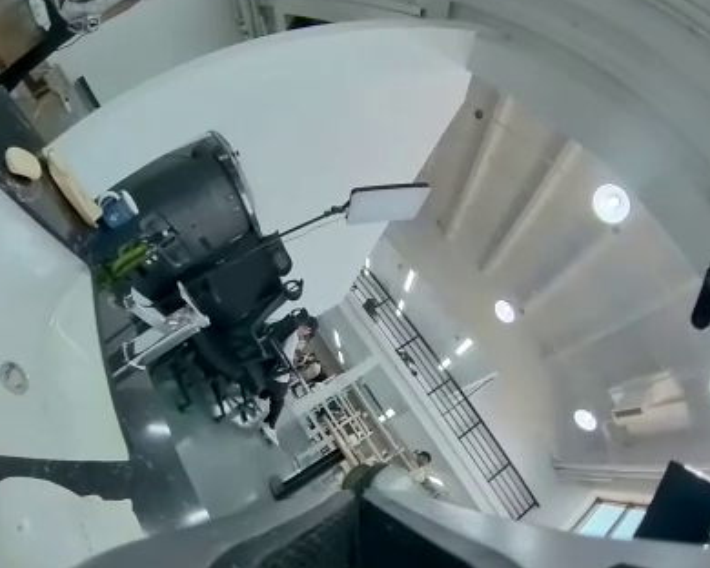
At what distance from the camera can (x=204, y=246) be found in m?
1.533

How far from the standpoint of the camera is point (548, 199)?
475.1 cm

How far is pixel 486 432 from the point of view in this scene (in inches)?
188.55

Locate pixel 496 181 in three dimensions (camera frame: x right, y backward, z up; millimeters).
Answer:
(2979, -5621, 2322)

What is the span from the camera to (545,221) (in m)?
4.968

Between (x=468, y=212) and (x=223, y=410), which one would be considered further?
(x=468, y=212)

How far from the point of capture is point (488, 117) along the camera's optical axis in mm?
4996

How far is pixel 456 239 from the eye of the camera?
730.0 centimetres

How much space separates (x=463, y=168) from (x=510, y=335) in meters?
4.046

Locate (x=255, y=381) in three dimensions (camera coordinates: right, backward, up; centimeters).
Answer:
(-74.7, -187.8, -70.1)

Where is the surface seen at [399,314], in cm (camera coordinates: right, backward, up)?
(108.6, -660.8, -71.1)

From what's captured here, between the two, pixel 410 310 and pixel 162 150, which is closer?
pixel 162 150

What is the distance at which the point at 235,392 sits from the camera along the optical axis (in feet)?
8.448

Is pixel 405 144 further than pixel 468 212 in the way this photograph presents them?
No

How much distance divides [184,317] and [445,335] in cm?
627.5

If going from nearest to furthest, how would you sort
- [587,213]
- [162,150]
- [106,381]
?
1. [106,381]
2. [162,150]
3. [587,213]

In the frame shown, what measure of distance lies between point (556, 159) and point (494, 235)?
2253 millimetres

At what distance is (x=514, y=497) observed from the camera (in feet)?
13.032

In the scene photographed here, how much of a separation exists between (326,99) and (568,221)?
5.089m

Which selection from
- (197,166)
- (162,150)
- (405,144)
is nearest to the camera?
(162,150)

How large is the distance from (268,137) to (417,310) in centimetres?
564.1

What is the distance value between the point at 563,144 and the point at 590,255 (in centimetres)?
204.0

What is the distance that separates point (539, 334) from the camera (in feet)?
19.002
